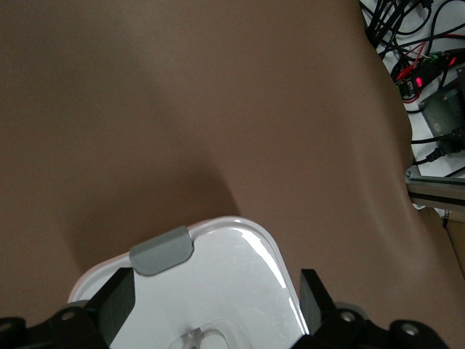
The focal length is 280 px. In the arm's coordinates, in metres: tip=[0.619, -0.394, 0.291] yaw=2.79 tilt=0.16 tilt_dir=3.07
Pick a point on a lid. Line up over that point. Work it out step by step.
Lid: at (227, 294)
Going straight down, the gripper lands at: (204, 230)
Error right in the image ≈ 0.023 m
Error up in the image ≈ -0.075 m
Image right, in the arm's axes = (cos(yaw), sin(yaw)) = (cos(2.79), sin(2.79)) = (-0.939, 0.344)
Image up, in the arm's axes = (-sin(yaw), cos(yaw)) = (-0.344, -0.939)
Move = error right × image right + error up × image up = 0.023 × (-0.939, 0.344) + (-0.075) × (-0.344, -0.939) = (0.004, 0.078) m
Target = tip + move = (0.619, -0.394) + (0.004, 0.078) = (0.623, -0.316) m
Distance to move = √(0.004² + 0.078²) = 0.078 m
Lined up to begin with (within 0.02 m)? 0.078 ≥ 0.02, so no
